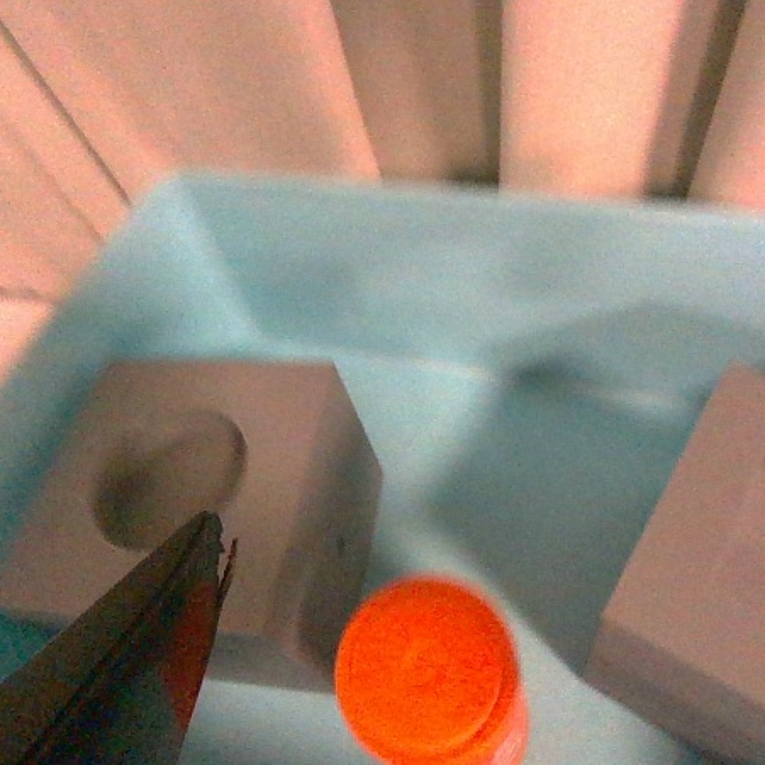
Judging by the wrist camera, the tool tip reaches alignment with the upright orange cylinder by moving down.
The lateral shift required before the jaws line up with the upright orange cylinder is 4 millimeters left.
Along where the gripper points, the separation between its tips and the upright orange cylinder is 26 millimeters.
